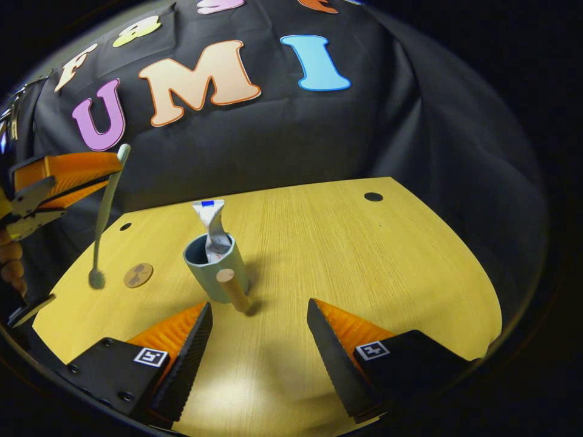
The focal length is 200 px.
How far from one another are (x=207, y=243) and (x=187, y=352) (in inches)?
8.19

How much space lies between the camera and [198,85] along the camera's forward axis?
393mm

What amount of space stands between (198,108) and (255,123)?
0.186 meters

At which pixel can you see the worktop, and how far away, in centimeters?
(353,255), 33.8 centimeters

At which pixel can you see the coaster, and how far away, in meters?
[138, 275], 0.316 meters

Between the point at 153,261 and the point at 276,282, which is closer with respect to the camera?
the point at 276,282

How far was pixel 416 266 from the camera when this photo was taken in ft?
0.949

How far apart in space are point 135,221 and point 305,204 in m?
0.602

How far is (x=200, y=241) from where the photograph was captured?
267 millimetres

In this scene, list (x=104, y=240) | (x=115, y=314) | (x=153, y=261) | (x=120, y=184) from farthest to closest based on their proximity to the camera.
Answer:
(x=120, y=184)
(x=104, y=240)
(x=153, y=261)
(x=115, y=314)

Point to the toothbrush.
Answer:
[105, 212]

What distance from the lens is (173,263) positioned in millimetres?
354

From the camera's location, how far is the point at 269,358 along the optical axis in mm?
186

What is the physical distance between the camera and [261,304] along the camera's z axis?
26.6 centimetres

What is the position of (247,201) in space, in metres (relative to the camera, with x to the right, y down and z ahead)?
(-0.131, -0.060, 0.570)

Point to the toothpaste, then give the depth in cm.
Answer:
(214,227), 24.4 cm

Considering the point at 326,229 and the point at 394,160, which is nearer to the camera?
the point at 326,229

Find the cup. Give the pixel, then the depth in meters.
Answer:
(215,270), 0.221 meters

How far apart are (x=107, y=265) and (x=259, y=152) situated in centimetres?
59.7

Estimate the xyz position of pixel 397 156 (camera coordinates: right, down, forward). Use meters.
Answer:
(0.396, -0.250, 0.597)

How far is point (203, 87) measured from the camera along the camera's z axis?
40.1cm

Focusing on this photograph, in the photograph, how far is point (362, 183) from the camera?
1.930 feet
